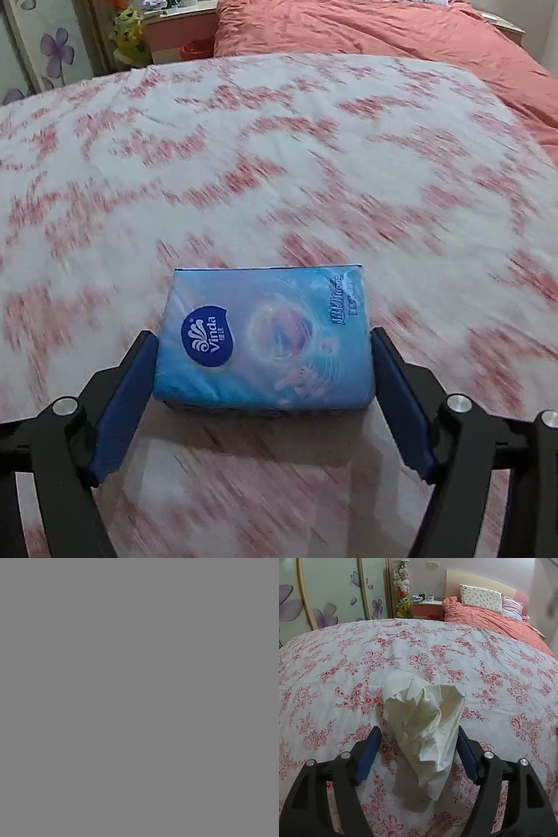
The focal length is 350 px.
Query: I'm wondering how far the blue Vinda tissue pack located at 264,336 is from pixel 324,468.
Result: I get 5.4 cm.
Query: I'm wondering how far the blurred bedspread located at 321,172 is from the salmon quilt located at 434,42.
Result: I get 134.1 cm.
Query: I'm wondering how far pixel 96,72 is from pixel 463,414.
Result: I get 243.4 cm.
